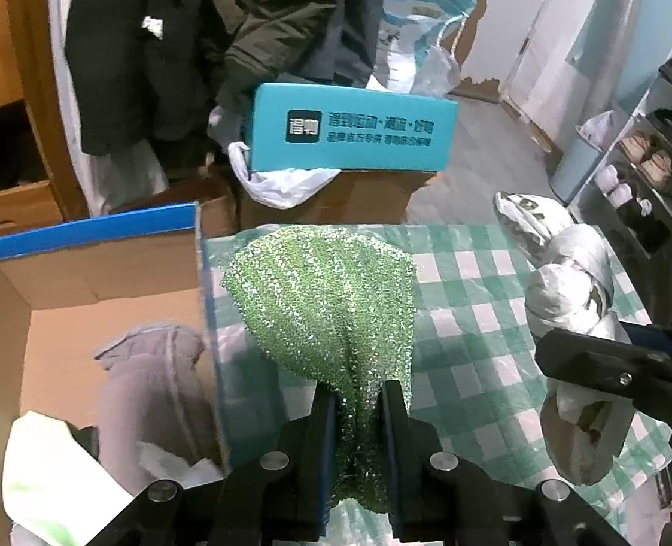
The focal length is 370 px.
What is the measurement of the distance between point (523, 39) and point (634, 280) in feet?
4.470

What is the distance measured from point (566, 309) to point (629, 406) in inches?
2.07

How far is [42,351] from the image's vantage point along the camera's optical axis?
278 mm

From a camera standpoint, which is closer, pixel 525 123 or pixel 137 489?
pixel 137 489

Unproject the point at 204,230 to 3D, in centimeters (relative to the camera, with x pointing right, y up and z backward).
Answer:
(-27.4, 9.0, -73.1)

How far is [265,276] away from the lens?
0.123m

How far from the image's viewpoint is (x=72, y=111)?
472mm

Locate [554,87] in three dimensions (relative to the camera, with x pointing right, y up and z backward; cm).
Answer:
(105.1, 93.7, -140.2)

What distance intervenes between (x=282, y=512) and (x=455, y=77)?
745 millimetres

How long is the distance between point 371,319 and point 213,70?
58.5 centimetres

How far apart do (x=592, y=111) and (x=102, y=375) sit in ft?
5.623

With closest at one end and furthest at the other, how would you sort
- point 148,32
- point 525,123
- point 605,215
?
point 148,32 < point 605,215 < point 525,123

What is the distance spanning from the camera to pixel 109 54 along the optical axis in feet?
1.264

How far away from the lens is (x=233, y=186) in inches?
29.33

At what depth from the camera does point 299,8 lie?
1.333 ft

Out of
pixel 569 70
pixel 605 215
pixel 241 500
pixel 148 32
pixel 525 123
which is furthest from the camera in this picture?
pixel 525 123

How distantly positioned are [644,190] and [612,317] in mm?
1215

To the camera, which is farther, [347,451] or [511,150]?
[511,150]

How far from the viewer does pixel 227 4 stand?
1.460 feet

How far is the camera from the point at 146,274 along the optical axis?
1.020 ft

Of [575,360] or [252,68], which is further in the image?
[252,68]

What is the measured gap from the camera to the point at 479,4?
1.256 meters

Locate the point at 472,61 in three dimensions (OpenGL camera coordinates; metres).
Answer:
(0.666, 1.075, -1.536)
